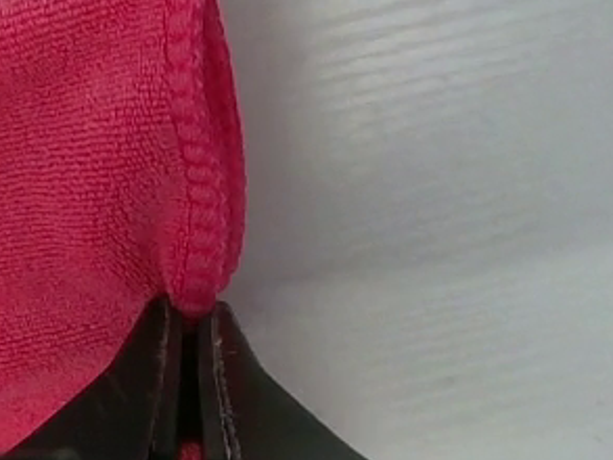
> Work out how far point <91, 105> is from the camera's viewpoint. Tell me briefly.
It's roughly 131 mm from the lens.
> I'd like the distance from the camera to point <55, 172>. Tell me briefly.
Estimated at 135 mm.
> Work out whether point <208, 389> or point <65, 105> is the more distant one. Tell me briefly.
It would be point <65, 105>.
> whats closer to the camera point <270, 381> or point <139, 272>
Tell me briefly.
Point <270, 381>, by the look of it.
> How far off is point <208, 389> from point <65, 105>? Tell me briefly.
It's about 57 mm.
